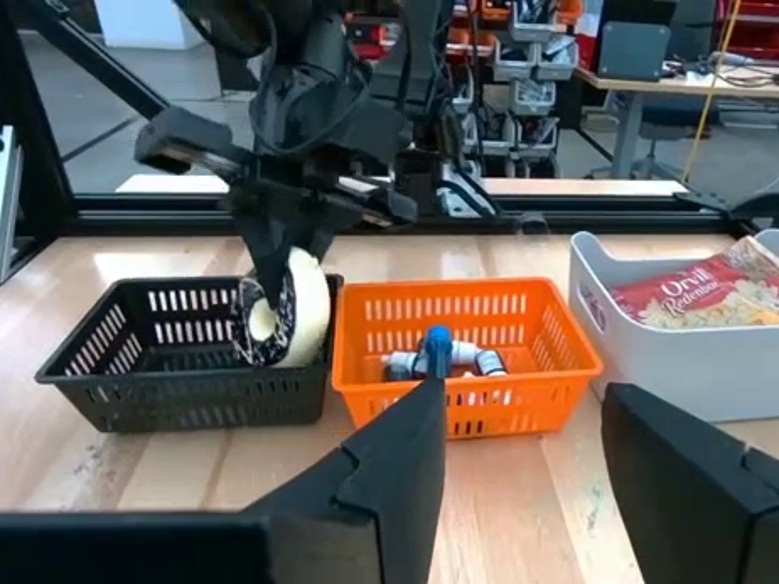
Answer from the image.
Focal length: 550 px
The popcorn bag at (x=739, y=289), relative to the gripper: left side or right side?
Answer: Right
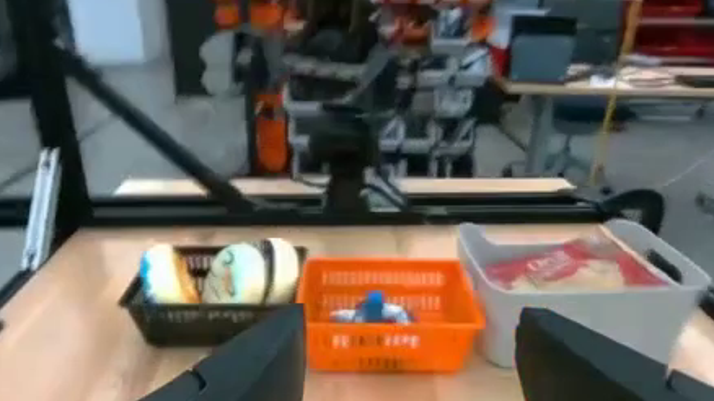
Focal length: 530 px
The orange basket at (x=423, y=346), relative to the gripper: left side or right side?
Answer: Right
